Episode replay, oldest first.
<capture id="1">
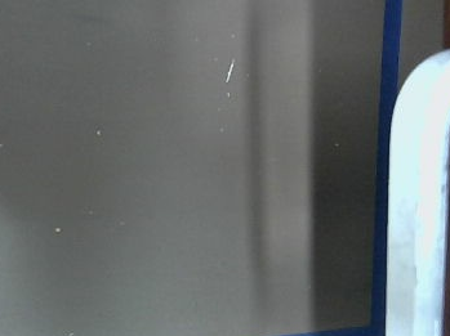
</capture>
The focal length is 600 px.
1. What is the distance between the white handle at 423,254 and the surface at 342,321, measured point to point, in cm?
18.5
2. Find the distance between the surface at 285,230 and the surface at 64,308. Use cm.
10.9
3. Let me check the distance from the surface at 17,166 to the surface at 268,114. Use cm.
11.5
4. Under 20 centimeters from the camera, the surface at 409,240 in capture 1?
Yes
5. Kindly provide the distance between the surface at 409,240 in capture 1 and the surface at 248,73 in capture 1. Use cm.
15.3
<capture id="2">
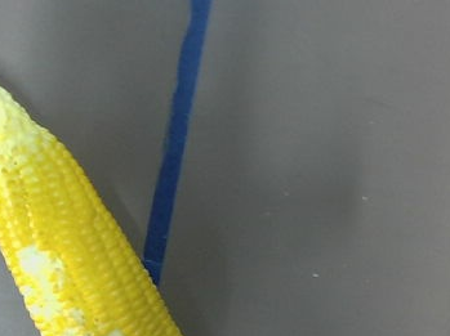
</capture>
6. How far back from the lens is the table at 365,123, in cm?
29.6
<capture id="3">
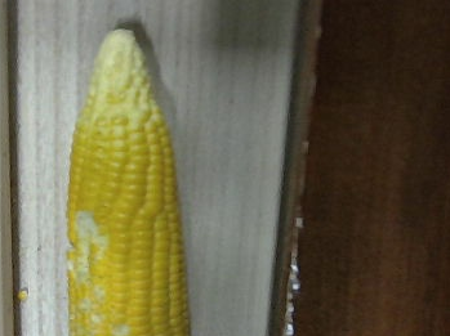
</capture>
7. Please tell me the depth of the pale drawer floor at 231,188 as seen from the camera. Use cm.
27.7
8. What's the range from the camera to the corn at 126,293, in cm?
23.0
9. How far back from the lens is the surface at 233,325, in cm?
28.9
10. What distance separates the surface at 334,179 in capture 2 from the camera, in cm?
29.5
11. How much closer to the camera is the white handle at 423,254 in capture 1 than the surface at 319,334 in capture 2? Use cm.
16.2
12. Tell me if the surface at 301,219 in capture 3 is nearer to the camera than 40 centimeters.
Yes
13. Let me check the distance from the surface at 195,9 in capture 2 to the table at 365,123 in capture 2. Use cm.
9.9
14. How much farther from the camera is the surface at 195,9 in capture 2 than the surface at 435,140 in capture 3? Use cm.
8.5
